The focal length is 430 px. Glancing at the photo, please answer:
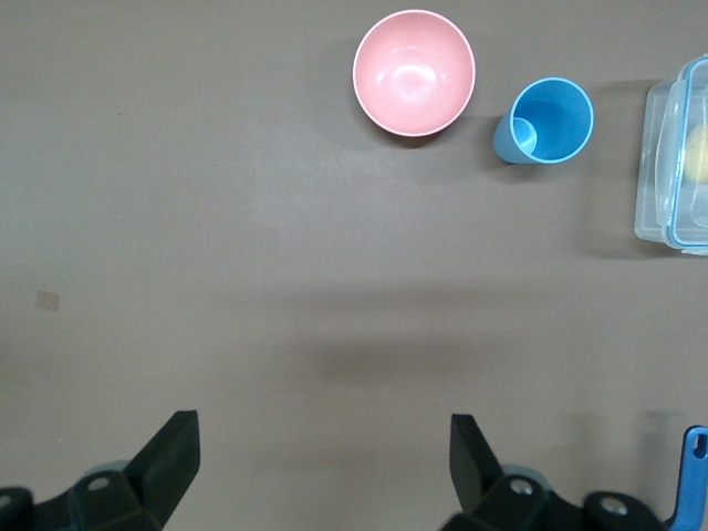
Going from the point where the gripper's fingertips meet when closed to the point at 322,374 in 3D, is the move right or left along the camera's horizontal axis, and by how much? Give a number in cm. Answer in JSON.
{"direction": "left", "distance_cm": 3.4}

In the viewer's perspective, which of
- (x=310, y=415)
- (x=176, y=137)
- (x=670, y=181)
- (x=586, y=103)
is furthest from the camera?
(x=310, y=415)

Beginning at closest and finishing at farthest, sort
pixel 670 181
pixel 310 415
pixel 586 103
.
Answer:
pixel 586 103
pixel 670 181
pixel 310 415

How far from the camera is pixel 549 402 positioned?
0.563m

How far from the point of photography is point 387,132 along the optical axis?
527 millimetres

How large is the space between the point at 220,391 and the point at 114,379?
0.144 m

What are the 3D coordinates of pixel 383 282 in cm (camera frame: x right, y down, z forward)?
(3.4, 2.0, 54.8)

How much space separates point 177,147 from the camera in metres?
0.533

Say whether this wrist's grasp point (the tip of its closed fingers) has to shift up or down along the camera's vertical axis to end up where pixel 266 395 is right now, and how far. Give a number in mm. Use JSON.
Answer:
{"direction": "down", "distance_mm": 111}

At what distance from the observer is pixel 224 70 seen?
52.1 cm

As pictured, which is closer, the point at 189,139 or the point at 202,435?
the point at 189,139

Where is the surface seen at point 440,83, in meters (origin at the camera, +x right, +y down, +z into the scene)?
(0.099, -0.216, 0.502)

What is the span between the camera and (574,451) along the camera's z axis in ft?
1.870

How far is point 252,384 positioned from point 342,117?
0.362 metres

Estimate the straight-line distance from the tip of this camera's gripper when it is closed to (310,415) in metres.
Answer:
0.431

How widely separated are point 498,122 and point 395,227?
18.1 centimetres

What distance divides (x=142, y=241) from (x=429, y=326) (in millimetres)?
386

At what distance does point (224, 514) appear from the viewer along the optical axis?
0.588 meters

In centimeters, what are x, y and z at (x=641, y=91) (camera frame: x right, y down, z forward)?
(34.6, -21.5, 51.7)

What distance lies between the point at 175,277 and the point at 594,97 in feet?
1.869

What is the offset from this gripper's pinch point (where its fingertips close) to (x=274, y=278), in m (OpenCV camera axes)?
(-0.094, -0.046, 0.385)

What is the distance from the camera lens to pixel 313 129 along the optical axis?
0.528 m

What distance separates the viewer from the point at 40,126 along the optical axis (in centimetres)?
53.2

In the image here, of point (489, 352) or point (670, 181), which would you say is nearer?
point (670, 181)

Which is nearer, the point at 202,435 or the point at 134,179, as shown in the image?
the point at 134,179

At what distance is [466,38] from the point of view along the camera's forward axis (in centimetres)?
51.2

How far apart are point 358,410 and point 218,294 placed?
23.9 centimetres
